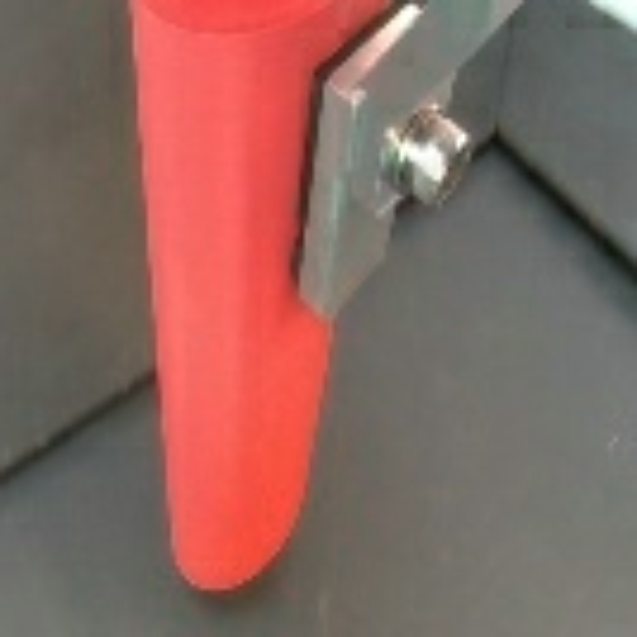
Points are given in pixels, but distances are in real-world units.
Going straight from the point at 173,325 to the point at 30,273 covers 4.1 in.
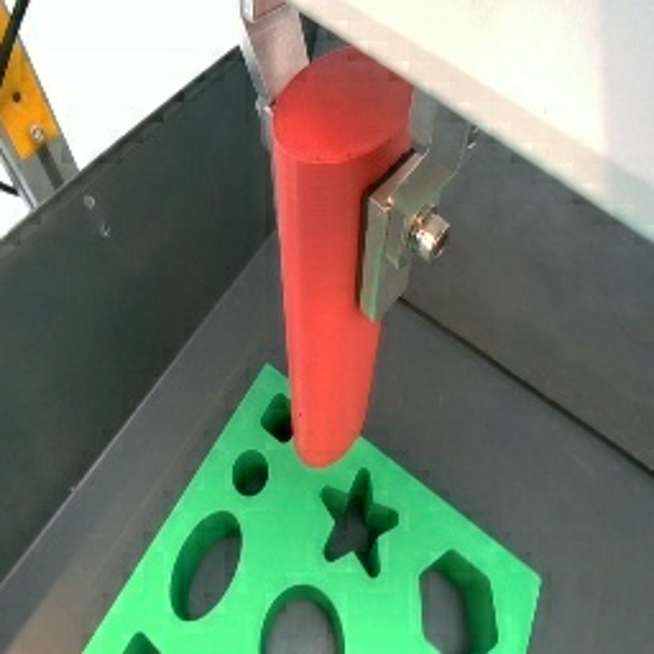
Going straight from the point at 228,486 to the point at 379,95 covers 9.1 in.
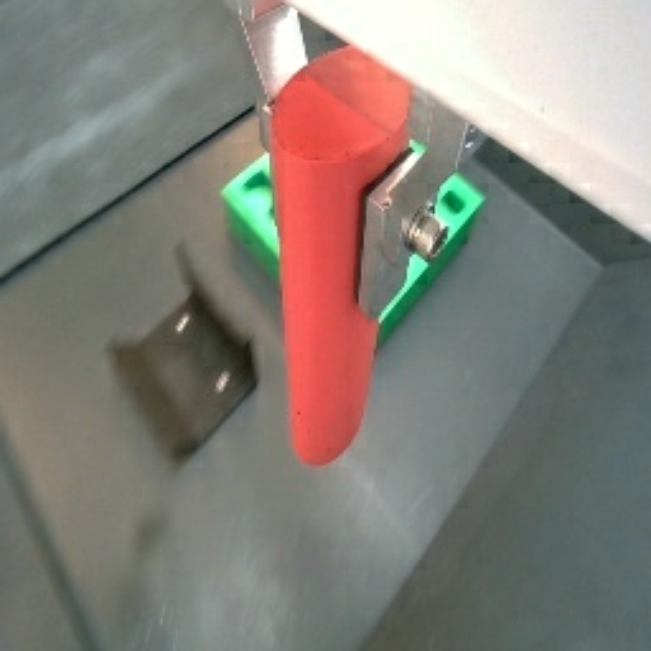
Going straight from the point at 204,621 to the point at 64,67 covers 20.2 in.
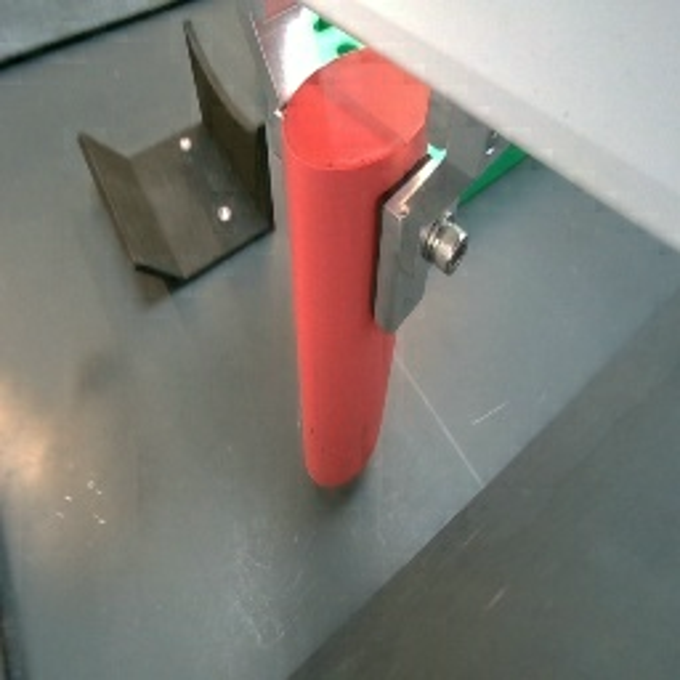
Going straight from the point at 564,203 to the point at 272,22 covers 12.6 in.
